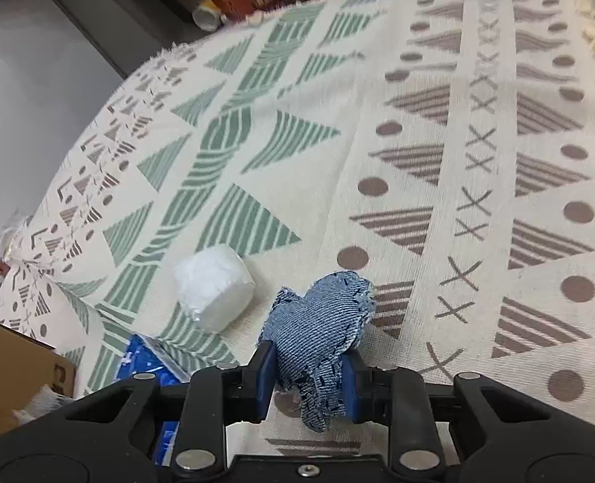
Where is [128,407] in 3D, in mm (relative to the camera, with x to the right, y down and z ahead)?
(-37, 36, 73)

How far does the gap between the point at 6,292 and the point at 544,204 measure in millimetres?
638

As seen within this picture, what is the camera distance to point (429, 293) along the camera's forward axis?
178mm

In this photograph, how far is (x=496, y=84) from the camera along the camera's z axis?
0.711 ft

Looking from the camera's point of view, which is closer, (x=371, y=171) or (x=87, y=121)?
(x=371, y=171)

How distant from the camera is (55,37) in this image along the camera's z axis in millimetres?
1164

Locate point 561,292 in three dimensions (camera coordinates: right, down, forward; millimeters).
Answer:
(122, 22, 146)

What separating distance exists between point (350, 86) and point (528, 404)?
0.254 metres

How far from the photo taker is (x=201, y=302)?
0.197m

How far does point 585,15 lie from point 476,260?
0.256 meters

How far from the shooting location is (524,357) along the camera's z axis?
14.0 cm

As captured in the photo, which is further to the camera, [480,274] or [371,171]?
[371,171]

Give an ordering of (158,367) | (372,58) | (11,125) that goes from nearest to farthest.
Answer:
(158,367)
(372,58)
(11,125)

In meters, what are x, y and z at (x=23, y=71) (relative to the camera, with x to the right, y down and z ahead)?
(-1.060, -0.668, 1.088)

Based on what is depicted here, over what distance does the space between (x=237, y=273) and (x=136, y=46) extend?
1468 millimetres

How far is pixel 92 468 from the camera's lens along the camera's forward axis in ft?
0.155

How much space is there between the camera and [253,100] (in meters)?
0.338

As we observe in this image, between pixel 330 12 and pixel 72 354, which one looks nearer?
pixel 72 354

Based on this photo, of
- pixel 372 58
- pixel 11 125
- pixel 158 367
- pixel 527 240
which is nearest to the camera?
pixel 527 240

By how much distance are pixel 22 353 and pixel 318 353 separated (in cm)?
25.8

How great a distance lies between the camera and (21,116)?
112.5 cm

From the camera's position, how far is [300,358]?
0.418 ft

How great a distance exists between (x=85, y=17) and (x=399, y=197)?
160.0cm
